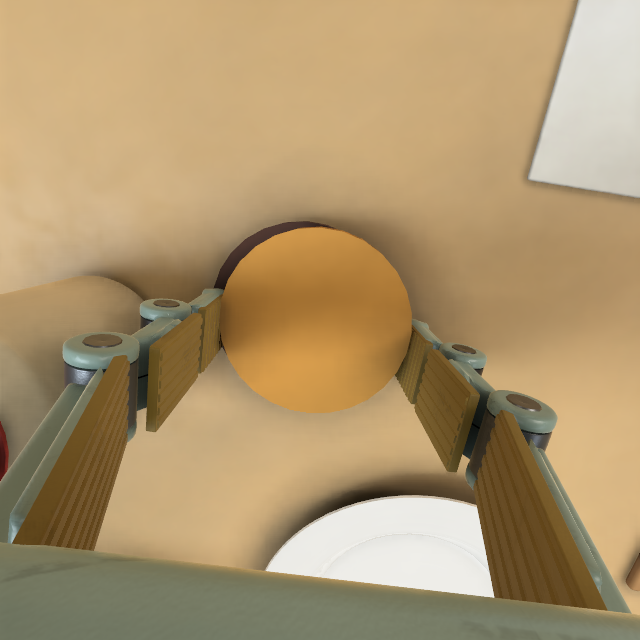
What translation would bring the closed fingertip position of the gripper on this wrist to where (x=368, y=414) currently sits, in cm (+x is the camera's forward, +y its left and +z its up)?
(4.8, -3.5, -4.8)

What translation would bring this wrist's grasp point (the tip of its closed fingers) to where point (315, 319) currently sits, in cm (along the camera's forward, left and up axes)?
(-0.2, -0.1, 1.3)

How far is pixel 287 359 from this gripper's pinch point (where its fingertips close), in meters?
0.017

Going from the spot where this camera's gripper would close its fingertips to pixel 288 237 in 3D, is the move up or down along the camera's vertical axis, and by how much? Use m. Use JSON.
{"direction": "up", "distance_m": 0.053}

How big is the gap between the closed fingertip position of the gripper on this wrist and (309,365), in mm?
13

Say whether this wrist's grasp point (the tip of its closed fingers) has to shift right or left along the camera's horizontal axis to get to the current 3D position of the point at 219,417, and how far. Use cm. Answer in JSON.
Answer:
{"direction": "left", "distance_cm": 6.3}

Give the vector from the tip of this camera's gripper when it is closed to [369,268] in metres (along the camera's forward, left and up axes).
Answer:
(-0.010, -0.028, 0.038)

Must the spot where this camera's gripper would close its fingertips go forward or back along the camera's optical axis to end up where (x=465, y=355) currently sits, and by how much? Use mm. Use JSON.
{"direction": "back", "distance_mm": 32}

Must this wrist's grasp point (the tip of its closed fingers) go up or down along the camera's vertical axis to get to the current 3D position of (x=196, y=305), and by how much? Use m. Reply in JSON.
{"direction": "up", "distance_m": 0.019}

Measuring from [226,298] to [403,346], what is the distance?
9.5cm

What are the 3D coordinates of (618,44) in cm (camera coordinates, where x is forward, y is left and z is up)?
(18.5, -14.4, 13.3)

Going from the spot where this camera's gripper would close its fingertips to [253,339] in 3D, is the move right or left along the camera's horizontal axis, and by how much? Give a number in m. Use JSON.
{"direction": "left", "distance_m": 0.031}

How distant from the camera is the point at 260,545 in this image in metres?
0.281

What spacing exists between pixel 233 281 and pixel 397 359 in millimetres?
94

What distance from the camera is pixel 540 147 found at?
0.199 meters

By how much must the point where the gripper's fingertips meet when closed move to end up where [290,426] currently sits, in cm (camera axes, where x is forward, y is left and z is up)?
(5.4, 1.6, -5.8)

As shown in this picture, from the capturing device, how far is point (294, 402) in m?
0.211

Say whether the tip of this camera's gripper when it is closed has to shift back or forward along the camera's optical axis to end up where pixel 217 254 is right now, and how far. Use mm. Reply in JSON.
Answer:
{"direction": "forward", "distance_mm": 26}

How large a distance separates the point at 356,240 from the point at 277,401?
0.096 m

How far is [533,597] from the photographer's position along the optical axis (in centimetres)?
7.3
